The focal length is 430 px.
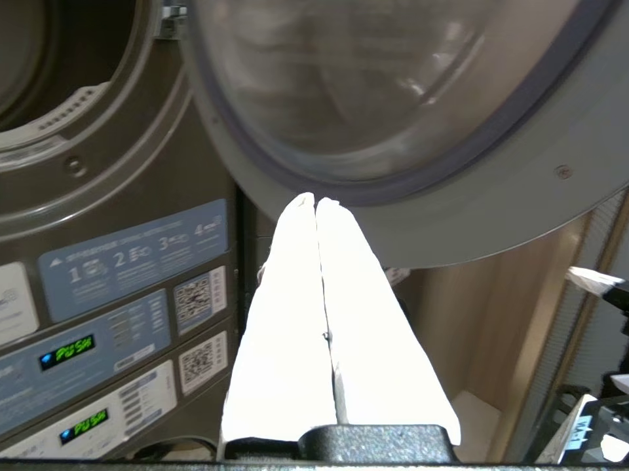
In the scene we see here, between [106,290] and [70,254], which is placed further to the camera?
[106,290]

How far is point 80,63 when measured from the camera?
2.731 feet

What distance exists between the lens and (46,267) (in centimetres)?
47.3

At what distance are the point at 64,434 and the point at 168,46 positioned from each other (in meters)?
0.53

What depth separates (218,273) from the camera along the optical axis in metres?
0.71

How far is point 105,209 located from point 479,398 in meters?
1.94

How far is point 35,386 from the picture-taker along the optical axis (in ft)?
1.66

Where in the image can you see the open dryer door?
(446, 130)

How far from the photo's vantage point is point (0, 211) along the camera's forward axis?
0.43 m

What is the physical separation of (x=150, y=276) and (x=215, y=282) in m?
0.14

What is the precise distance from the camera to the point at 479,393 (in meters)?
1.99

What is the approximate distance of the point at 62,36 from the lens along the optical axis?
0.85 meters

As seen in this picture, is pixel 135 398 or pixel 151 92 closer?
pixel 151 92

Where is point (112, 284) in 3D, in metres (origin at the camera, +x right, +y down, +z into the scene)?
(-0.265, 0.064, 0.549)

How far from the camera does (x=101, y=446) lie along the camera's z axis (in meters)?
0.62

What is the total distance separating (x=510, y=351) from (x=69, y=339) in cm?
170.3

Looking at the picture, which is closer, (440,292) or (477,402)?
(440,292)

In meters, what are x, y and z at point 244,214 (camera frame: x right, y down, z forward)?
(-0.122, -0.037, 0.757)
